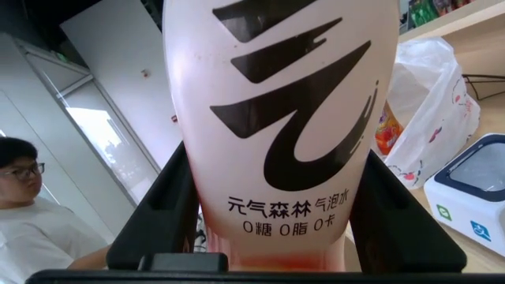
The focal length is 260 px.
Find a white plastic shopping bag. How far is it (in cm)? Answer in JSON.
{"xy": [434, 106], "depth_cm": 39.3}
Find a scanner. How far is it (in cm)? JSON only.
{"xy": [409, 252], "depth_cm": 6.6}
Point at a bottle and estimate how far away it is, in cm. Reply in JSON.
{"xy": [279, 64], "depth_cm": 5.8}
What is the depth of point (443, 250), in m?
0.07
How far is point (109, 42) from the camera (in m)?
3.34
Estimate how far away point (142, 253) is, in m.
0.07
